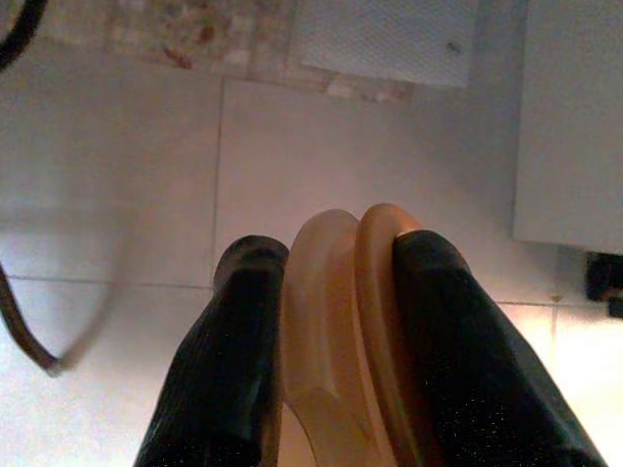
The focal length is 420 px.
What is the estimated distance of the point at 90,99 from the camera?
0.605m

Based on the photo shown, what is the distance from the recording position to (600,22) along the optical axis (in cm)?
51.8

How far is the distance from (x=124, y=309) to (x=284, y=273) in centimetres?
60.6

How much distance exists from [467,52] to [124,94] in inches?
21.34

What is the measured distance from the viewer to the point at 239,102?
2.079 ft

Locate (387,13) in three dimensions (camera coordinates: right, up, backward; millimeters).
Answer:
(120, 348, -650)

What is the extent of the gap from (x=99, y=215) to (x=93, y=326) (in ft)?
0.541

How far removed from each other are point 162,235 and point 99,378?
233mm

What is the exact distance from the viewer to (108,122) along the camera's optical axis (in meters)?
0.609

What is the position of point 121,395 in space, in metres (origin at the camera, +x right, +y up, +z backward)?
(-0.285, -0.242, -0.617)

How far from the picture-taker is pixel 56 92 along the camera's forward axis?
0.598 meters

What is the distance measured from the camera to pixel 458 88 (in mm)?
674

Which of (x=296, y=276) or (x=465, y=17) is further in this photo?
(x=465, y=17)

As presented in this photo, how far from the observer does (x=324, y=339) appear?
7.2 centimetres

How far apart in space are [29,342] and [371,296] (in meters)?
0.677

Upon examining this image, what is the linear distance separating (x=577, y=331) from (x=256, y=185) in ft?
1.994

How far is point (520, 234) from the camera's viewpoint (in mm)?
675

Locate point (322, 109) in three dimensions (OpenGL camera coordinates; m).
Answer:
(0.017, 0.195, -0.649)

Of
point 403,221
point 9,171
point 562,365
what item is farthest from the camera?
point 562,365

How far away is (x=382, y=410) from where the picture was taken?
6.3 cm

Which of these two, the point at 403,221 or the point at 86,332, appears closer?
the point at 403,221

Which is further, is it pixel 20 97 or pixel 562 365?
pixel 562 365

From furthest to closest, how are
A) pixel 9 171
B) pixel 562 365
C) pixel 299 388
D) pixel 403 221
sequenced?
pixel 562 365 > pixel 9 171 > pixel 403 221 > pixel 299 388
